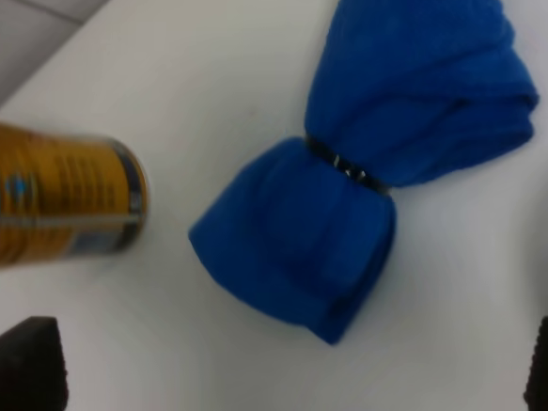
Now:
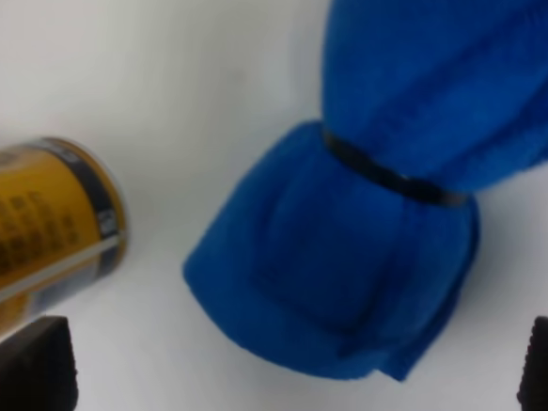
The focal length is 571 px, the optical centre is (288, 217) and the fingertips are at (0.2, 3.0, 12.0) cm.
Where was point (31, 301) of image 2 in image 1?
[72, 241]
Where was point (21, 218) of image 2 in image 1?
[83, 173]
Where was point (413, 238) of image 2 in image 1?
[350, 207]
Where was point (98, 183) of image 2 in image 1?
[135, 174]
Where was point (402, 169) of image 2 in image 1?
[348, 155]
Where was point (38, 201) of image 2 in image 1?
[95, 167]
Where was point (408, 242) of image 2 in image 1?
[346, 209]
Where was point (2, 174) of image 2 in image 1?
[76, 143]
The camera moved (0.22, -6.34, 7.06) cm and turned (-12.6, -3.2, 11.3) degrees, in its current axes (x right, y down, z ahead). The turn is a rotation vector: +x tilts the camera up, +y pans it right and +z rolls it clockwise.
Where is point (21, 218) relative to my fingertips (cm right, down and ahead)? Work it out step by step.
Same point in image 1: (83, 173)
Lens distortion: small
Without the rotation = (83, 173) rotated by (12.6, 3.2, -11.3) degrees = (95, 85)
Disparity in y = 85 - 218 = -133 px
Pixels from centre = 85 - 217 = -132 px
Depth = (focal length · move down - pixels from centre · move ahead) / disparity = (571 · (-6.34) - (-132) · 7.06) / (-133) = (-3620.14 - (-931.92)) / (-133) = -2688.22 / (-133) = 20.2 cm
Right of the camera = (x - centre x) · depth / focal length = (21 - 288) · 20.2 / 571 = -9.4 cm
Down from the camera = (y - centre y) · depth / focal length = (218 - 217) · 20.2 / 571 = 0.0 cm
Offset = (right, down, depth) - fingertips = (-9.4, 0.0, 20.2) - (0.2, 3.0, 12.0) = (-9.6, -3.0, 8.2) cm
Would closing now pinch that exact spot? no
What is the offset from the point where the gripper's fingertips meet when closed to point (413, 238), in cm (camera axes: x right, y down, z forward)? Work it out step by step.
Same point in image 1: (350, 207)
Lens distortion: small
Without the rotation = (350, 207) rotated by (12.6, 3.2, -11.3) degrees = (369, 63)
Disparity in y = 63 - 238 = -175 px
Pixels from centre = 63 - 217 = -154 px
Depth = (focal length · move down - pixels from centre · move ahead) / disparity = (571 · (-6.34) - (-154) · 7.06) / (-175) = (-3620.14 - (-1087.24)) / (-175) = -2532.9 / (-175) = 14.5 cm
Right of the camera = (x - centre x) · depth / focal length = (413 - 288) · 14.5 / 571 = 3.2 cm
Down from the camera = (y - centre y) · depth / focal length = (238 - 217) · 14.5 / 571 = 0.5 cm
Offset = (right, down, depth) - fingertips = (3.2, 0.5, 14.5) - (0.2, 3.0, 12.0) = (3.0, -2.5, 2.5) cm
Would closing now pinch that exact spot? no
